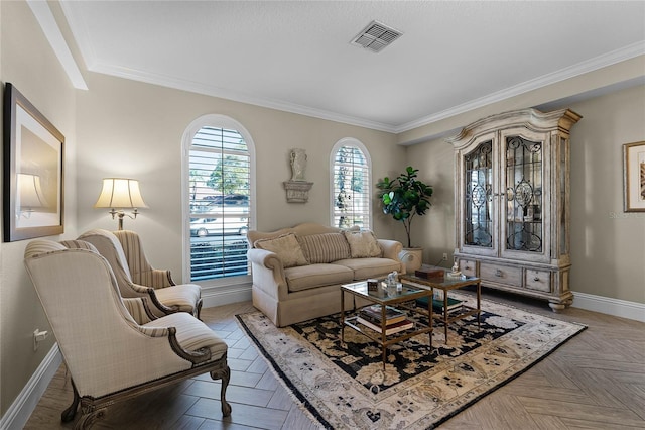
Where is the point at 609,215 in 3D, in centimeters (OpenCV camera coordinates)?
(334, 1, 333)

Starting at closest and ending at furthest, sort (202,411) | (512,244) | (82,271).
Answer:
(82,271), (202,411), (512,244)

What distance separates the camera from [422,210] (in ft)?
16.4

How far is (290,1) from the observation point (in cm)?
223

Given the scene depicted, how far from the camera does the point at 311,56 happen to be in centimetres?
301

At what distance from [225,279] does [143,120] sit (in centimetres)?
216

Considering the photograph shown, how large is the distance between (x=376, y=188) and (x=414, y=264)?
5.07 feet

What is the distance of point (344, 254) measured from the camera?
4.05m

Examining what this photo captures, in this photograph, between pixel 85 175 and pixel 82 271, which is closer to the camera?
pixel 82 271

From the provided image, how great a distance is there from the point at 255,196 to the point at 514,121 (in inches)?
140

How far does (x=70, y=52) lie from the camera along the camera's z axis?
236cm

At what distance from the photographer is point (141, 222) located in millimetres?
3324

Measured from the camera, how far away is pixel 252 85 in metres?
3.67

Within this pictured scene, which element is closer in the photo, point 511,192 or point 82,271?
point 82,271

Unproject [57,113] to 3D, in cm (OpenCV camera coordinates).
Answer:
(-225, -86, 243)

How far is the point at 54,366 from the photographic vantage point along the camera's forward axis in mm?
2191

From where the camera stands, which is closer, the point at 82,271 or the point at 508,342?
the point at 82,271

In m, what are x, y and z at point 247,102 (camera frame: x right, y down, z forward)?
(-1.05, -1.57, 3.99)

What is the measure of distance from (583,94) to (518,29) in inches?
58.7

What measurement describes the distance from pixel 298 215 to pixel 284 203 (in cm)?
30

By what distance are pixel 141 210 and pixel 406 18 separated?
11.1 ft

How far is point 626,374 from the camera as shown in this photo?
208cm

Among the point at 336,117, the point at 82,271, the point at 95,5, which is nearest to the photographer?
the point at 82,271
